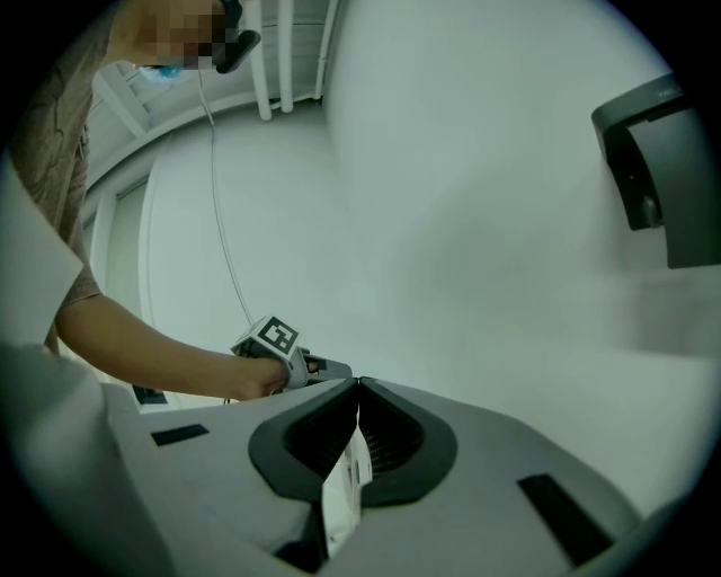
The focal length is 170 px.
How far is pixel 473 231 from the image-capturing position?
29.6cm

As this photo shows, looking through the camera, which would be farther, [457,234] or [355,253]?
[355,253]

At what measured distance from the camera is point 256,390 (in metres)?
0.185

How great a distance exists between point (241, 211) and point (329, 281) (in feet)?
2.380

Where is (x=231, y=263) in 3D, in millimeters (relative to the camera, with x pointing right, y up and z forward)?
(-758, 151, 859)

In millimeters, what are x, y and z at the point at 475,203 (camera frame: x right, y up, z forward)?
(222, 164, 270)

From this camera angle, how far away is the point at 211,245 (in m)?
0.830

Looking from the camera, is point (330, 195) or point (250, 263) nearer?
point (250, 263)

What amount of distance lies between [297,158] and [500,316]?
143.0 centimetres

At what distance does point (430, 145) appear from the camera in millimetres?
321

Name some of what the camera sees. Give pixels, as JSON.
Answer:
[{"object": "small white printed slip", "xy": [341, 491]}]

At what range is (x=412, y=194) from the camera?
0.450 m

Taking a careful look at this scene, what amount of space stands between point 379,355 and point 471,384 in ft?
2.360

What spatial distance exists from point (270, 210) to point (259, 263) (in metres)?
0.346

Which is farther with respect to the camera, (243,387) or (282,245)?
(282,245)

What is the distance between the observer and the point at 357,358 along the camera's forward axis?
1006mm

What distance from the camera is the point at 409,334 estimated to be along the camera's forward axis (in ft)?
2.177

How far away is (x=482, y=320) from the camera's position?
0.316m
